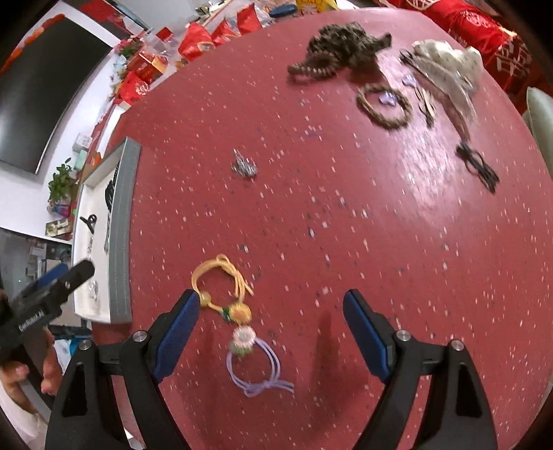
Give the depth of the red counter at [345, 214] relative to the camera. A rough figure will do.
6 inches

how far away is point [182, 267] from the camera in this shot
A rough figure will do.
8 inches

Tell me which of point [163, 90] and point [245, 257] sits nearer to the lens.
point [245, 257]

